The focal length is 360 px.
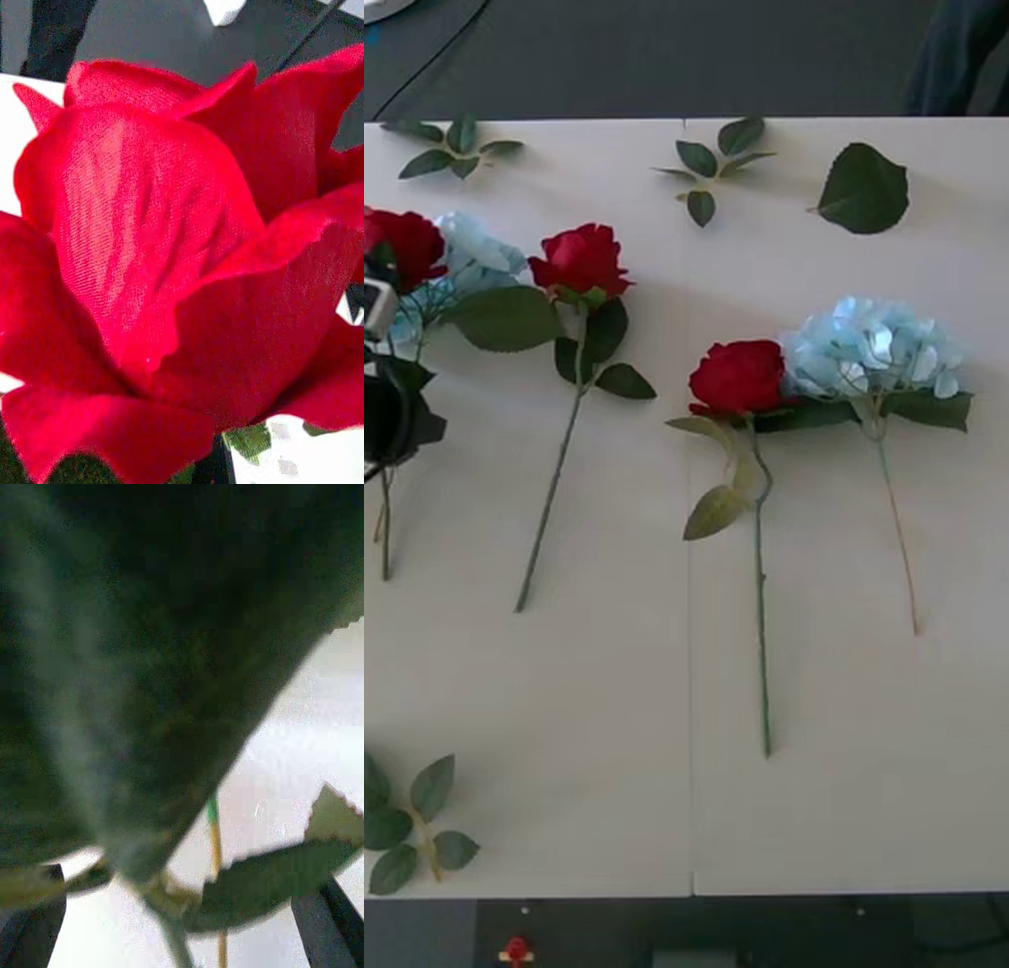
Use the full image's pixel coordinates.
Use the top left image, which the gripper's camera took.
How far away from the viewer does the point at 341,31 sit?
2152mm

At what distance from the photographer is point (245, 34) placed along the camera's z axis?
1.755 m

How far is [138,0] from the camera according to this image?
154.1 centimetres

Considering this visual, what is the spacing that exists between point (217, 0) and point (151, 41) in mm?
401

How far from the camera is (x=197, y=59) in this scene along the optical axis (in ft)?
5.136

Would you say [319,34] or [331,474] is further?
[319,34]

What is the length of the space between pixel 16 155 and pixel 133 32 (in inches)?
55.09

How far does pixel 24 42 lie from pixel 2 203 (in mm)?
1206

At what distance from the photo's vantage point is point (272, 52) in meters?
1.797

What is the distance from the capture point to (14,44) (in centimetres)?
120.6

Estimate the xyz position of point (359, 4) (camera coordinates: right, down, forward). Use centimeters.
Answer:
(103.3, -137.8, 212.2)

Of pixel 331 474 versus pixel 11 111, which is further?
pixel 11 111

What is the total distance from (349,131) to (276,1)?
2.670 ft

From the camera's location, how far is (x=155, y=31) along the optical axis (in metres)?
1.519

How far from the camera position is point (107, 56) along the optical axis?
137.5cm

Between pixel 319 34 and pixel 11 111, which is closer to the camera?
pixel 11 111

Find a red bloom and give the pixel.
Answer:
(175, 265)

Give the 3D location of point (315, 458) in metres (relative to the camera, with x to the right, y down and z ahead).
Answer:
(0.088, 0.143, 0.227)
